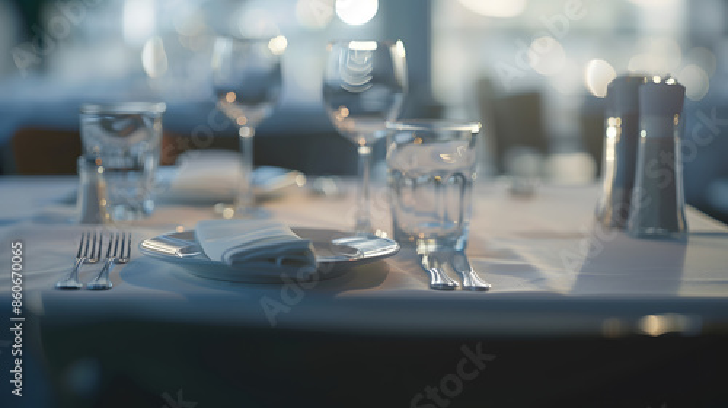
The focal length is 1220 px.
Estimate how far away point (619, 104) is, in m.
1.275
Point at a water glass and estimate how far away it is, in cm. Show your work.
Position in the image: (431, 182)
Opposite edges: (431, 121), (431, 251)
Size in pixels = 251 − 121 = 130 px
Real size ≈ 12.2 cm
Distance from the camera = focal length × real size ÷ size in pixels = 1220 × 12.2 ÷ 130 = 114.5 cm
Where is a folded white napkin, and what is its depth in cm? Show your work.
Position in the image: (255, 245)
Opposite edges: (195, 233), (315, 258)
Size in pixels = √((315 − 195)² + (258 − 233)²) = 123 px
Real size ≈ 9.9 cm
Distance from the camera = focal length × real size ÷ size in pixels = 1220 × 9.9 ÷ 123 = 98.2 cm
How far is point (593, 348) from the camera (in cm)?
110.2
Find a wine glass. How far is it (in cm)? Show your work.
Position in the image: (364, 101)
Opposite edges: (360, 232), (366, 41)
Size in pixels = √((366 − 360)² + (232 − 41)²) = 191 px
Real size ≈ 19.4 cm
Distance from the camera = focal length × real size ÷ size in pixels = 1220 × 19.4 ÷ 191 = 123.9 cm
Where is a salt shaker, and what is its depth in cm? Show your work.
Position in the image: (658, 162)
Opposite edges: (657, 236), (661, 77)
Size in pixels = √((661 − 657)² + (236 − 77)²) = 159 px
Real size ≈ 15.9 cm
Distance from the camera = focal length × real size ÷ size in pixels = 1220 × 15.9 ÷ 159 = 122.0 cm
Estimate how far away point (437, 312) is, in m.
0.964
